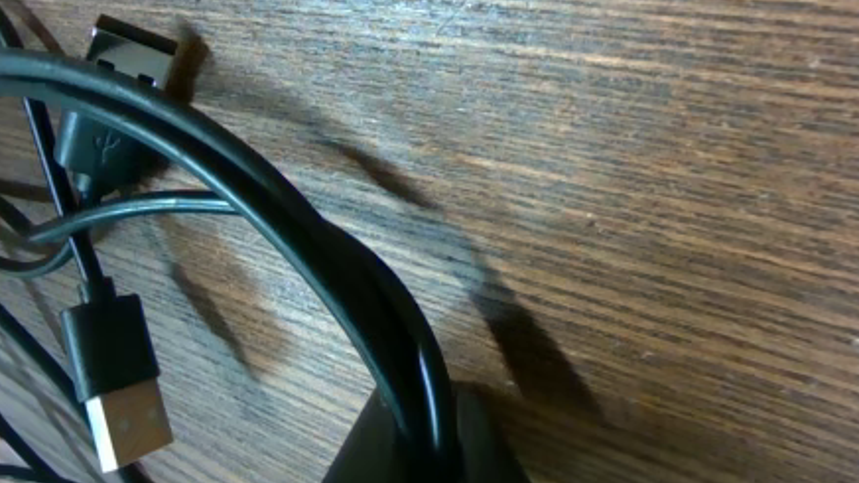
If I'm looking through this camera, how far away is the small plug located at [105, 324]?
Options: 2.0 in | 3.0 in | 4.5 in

4.5 in

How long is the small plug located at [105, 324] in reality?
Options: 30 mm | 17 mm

30 mm

